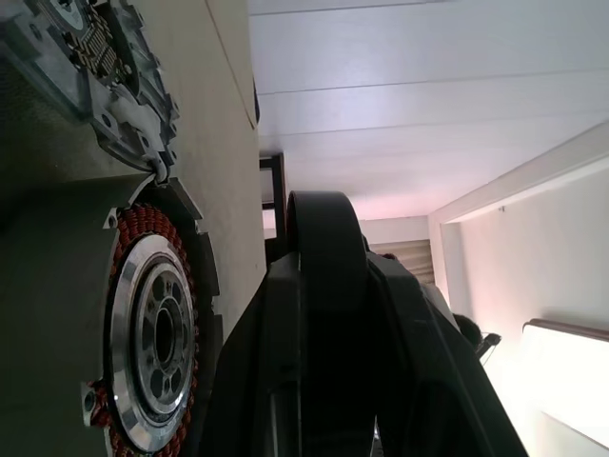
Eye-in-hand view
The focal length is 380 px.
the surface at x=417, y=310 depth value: 6.7 centimeters
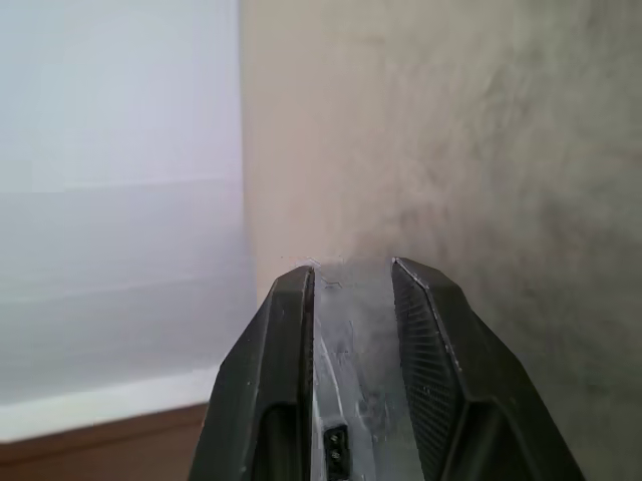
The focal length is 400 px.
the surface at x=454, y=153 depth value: 9.1 centimeters
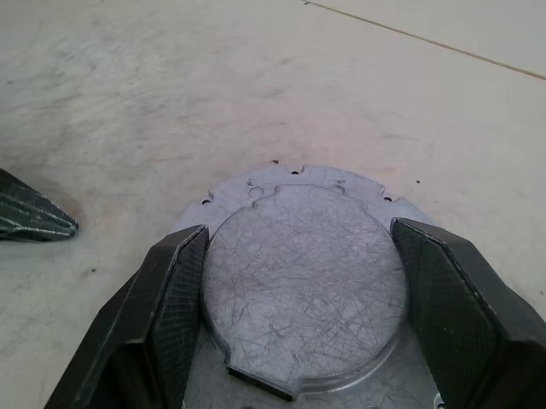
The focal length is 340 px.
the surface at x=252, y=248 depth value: 9.7 centimeters
